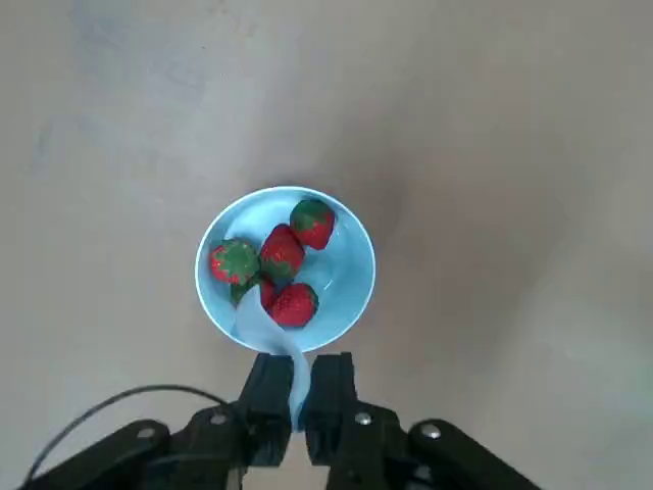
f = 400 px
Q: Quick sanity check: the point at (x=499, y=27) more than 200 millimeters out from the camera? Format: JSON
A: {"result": true}
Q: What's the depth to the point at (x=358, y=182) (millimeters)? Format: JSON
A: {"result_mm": 302}
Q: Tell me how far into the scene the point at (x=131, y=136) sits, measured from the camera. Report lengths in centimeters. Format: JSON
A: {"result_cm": 27.1}
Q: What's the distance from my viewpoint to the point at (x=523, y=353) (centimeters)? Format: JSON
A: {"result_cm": 36.5}
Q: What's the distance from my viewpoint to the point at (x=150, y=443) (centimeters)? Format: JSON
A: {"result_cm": 9.2}
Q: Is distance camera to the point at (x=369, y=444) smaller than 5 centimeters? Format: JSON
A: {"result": false}
